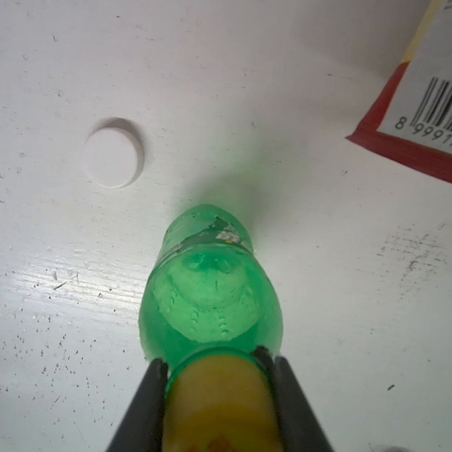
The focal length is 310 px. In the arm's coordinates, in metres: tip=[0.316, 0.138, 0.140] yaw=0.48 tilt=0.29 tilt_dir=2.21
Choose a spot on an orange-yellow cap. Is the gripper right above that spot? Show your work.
Orange-yellow cap: at (222, 439)
Spot straight below the gripper: (220, 375)
Gap right in the image ≈ 0.002 m
Gap up in the image ≈ 0.006 m, ignoring height (the point only appears below the landing spot because of the viewpoint)
Image right, in the arm's axes = (cos(yaw), sin(yaw)) = (cos(0.48), sin(0.48)) = (0.887, 0.462)
Image up, in the arm's axes = (-sin(yaw), cos(yaw)) = (-0.462, 0.887)
Move = gap right · image right + gap up · image up = 0.002 · (0.887, 0.462) + 0.006 · (-0.462, 0.887) = (-0.001, 0.006) m
Goal = tip + move = (0.316, 0.138) + (-0.001, 0.006) = (0.315, 0.144) m
Distance to move = √((-0.001)² + 0.006²) = 0.006 m
Lined up (within 0.02 m)? 0.006 < 0.02, so yes
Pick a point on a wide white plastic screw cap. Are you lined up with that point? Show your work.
Wide white plastic screw cap: at (113, 148)
Spot straight below the gripper: (220, 375)
Gap right in the image ≈ -0.079 m
Gap up in the image ≈ 0.063 m
Image right, in the arm's axes = (cos(yaw), sin(yaw)) = (cos(0.48), sin(0.48)) = (0.887, 0.462)
Image up, in the arm's axes = (-sin(yaw), cos(yaw)) = (-0.462, 0.887)
Move = gap right · image right + gap up · image up = -0.079 · (0.887, 0.462) + 0.063 · (-0.462, 0.887) = (-0.099, 0.019) m
Goal = tip + move = (0.316, 0.138) + (-0.099, 0.019) = (0.217, 0.157) m
Distance to move = √((-0.099)² + 0.019²) = 0.101 m
Lined up (within 0.02 m)? 0.101 ≥ 0.02, so no
